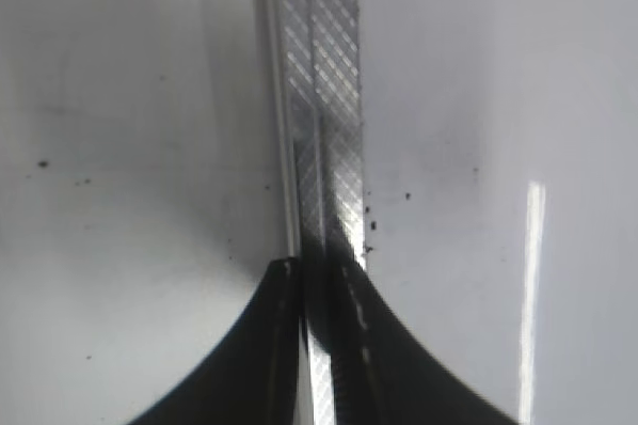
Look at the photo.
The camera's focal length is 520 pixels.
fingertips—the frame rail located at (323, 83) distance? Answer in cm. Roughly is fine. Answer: 5 cm
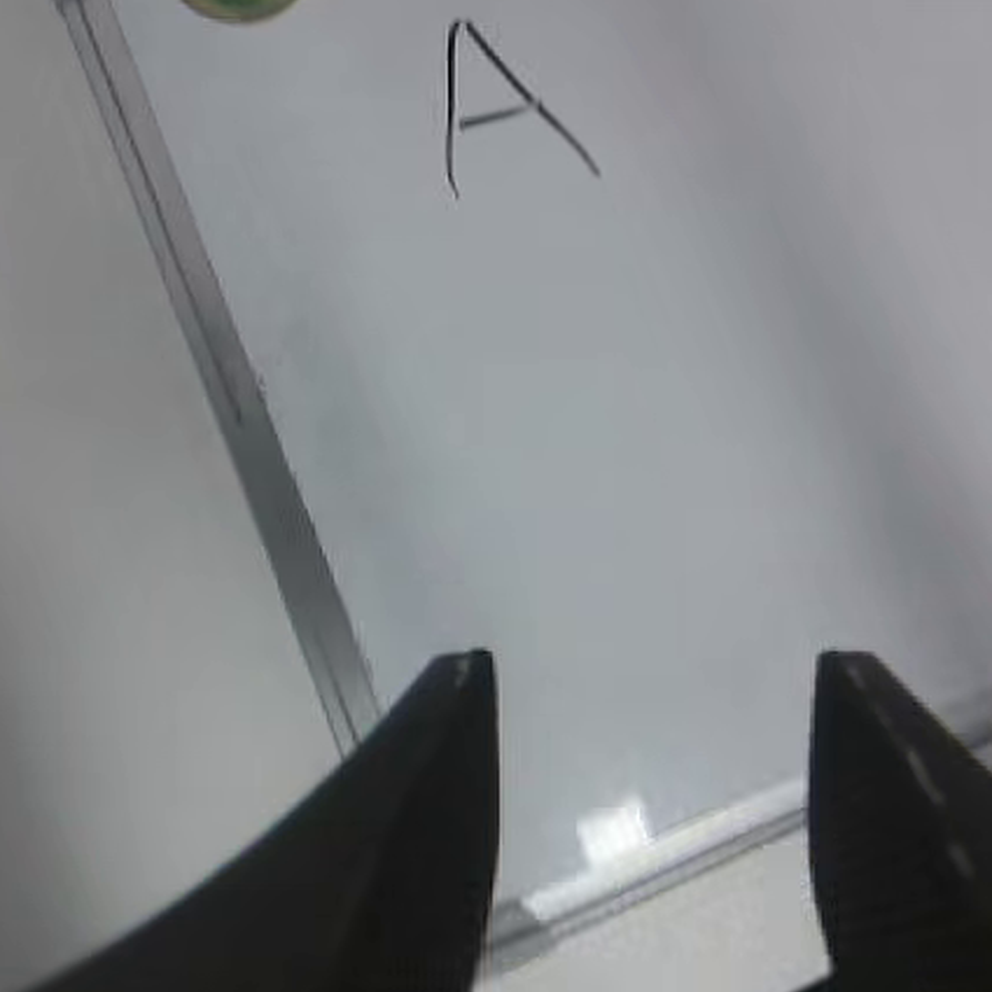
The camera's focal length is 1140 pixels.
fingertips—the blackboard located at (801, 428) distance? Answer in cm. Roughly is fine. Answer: 36 cm
